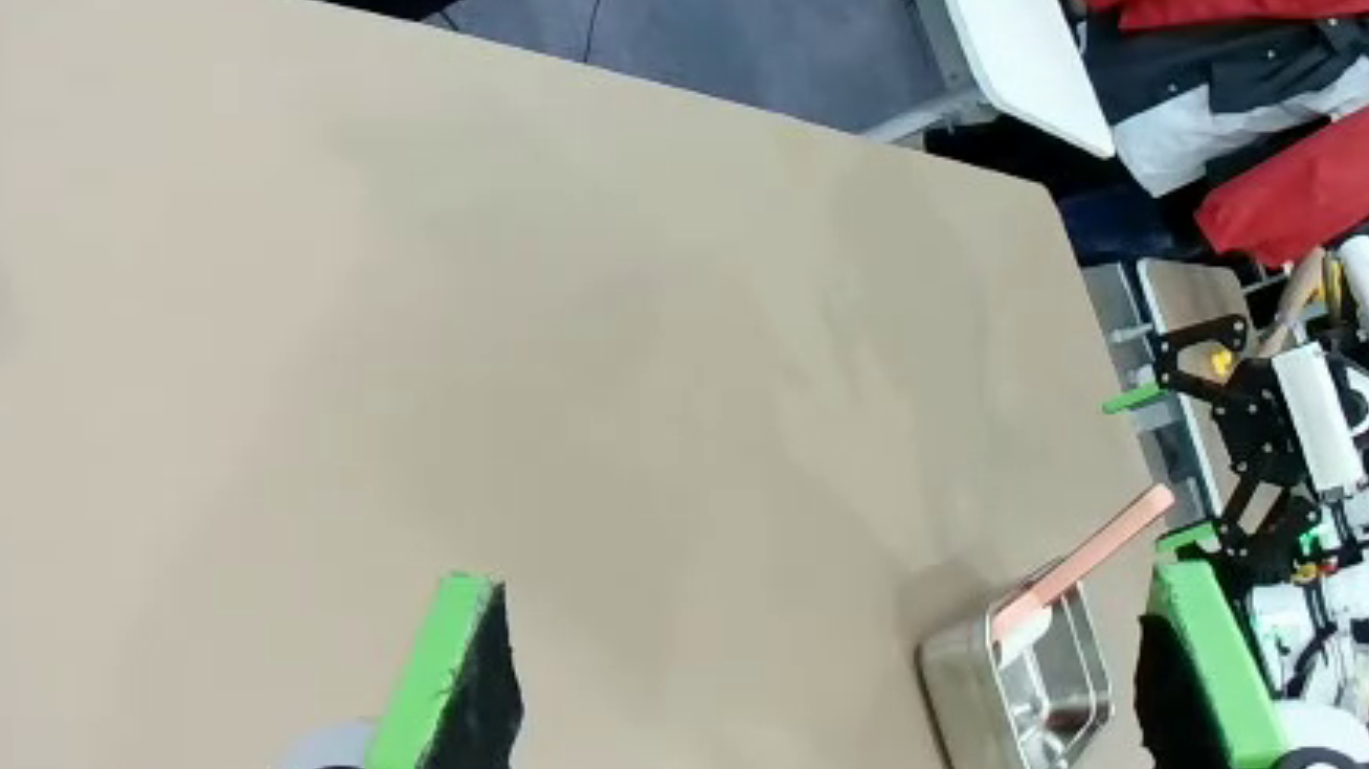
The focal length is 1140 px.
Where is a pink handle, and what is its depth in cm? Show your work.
Location: (1153, 500)
Edge pixels: (993, 633), (1168, 490)
Size in the image = √((1168 − 993)² + (633 − 490)²) = 226 px
Physical size ≈ 13.8 cm
Distance from the camera = focal length × physical size / size in the image = 1140 × 13.8 / 226 = 69.6 cm
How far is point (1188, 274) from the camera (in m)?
2.284
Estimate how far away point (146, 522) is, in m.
0.307
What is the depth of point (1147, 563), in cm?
111.2
